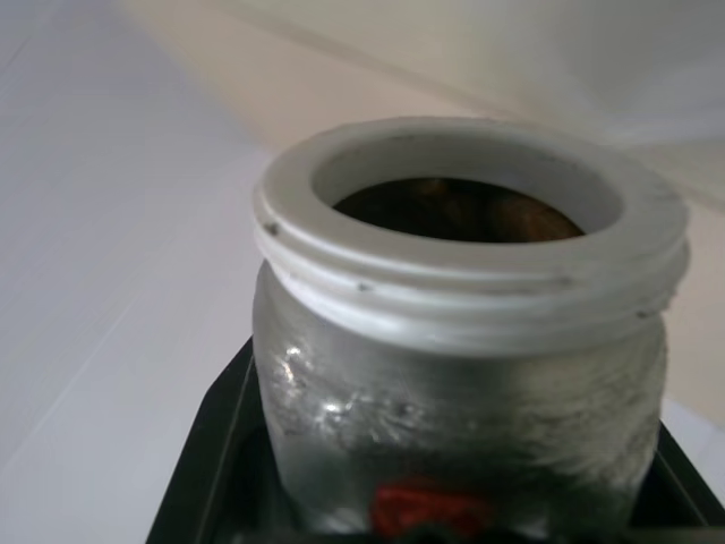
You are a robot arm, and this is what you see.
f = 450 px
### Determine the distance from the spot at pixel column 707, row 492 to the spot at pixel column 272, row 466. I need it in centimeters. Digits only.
6.2

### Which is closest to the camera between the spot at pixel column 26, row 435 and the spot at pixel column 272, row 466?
spot at pixel column 272, row 466

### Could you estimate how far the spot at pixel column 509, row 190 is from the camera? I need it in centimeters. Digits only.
7.3

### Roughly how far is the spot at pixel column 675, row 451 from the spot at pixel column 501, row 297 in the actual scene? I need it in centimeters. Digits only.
3.5

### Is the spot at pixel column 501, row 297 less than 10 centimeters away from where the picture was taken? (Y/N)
Y

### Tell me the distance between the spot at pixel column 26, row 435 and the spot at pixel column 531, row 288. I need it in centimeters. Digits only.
78.8

